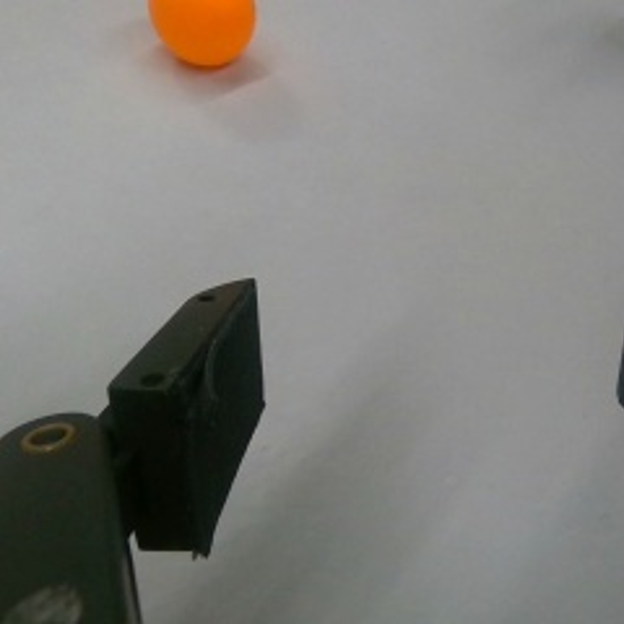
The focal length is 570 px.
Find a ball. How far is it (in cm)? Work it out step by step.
Position in the image: (204, 29)
Endpoints: (157, 35), (253, 35)
Apparent size = 253 - 157 = 96 px
Physical size ≈ 3.6 cm
Depth = focal length × physical size / apparent size = 570 × 3.6 / 96 = 21.4 cm
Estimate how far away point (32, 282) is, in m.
0.161
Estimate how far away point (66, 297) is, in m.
0.160
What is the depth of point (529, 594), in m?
0.139
